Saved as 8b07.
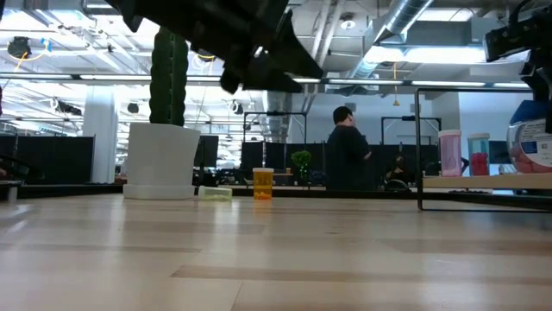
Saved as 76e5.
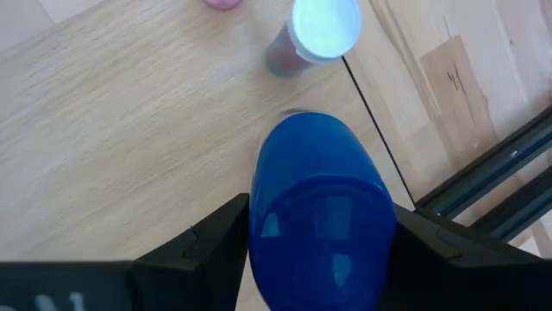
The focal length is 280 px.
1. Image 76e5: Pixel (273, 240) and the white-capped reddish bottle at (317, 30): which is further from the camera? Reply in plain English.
I'd go with the white-capped reddish bottle at (317, 30).
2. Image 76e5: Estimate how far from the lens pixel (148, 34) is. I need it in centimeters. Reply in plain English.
Somewhere near 14.0 cm.
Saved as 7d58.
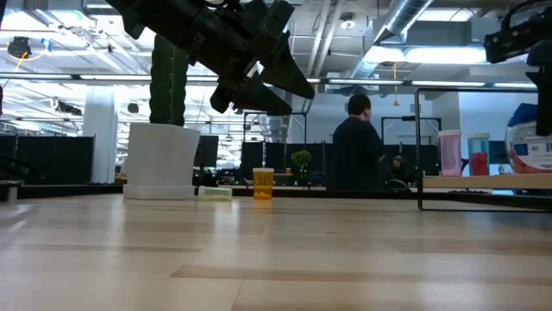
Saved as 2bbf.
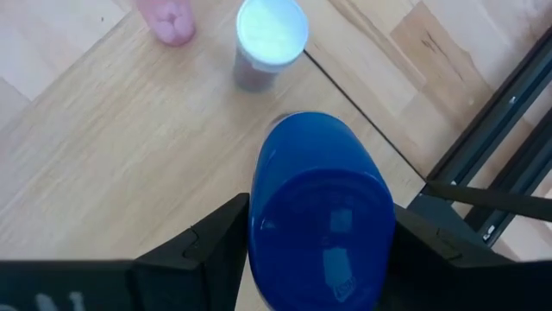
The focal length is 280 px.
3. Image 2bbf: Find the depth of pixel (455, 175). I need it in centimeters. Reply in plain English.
The camera is 22.3 cm from pixel (455, 175).
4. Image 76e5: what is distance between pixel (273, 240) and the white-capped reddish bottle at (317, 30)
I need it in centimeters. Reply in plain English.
Best guess: 7.3 cm.
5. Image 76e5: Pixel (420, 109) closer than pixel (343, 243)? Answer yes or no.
No.
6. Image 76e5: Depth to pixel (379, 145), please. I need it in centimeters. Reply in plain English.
The camera is 17.9 cm from pixel (379, 145).
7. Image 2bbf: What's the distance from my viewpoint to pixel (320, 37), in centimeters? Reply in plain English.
I'd say 21.3 cm.
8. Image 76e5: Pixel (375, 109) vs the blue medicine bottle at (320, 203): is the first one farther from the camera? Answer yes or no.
Yes.
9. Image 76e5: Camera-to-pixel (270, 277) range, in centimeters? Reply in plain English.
Around 7.3 cm.
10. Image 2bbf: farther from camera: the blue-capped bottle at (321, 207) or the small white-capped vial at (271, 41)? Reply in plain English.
The small white-capped vial lies farther out.
